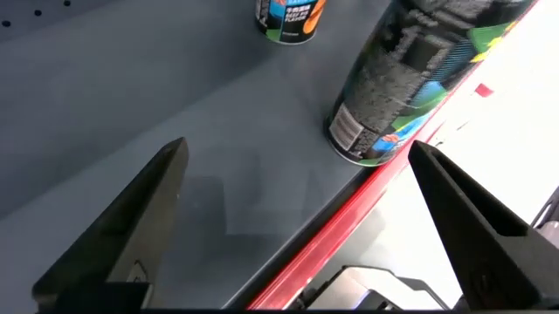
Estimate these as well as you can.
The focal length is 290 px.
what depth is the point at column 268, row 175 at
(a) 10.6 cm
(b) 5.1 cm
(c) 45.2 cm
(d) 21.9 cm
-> (d)
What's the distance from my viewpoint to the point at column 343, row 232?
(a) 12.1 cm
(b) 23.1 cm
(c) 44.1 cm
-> (b)
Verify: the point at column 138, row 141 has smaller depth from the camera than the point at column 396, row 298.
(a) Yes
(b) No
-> (a)
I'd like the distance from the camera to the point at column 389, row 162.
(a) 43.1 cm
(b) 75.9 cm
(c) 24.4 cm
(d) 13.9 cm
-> (c)
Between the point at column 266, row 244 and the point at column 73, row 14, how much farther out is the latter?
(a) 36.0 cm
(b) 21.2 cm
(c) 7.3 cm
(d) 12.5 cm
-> (c)
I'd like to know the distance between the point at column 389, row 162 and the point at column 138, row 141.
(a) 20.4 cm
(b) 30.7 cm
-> (a)
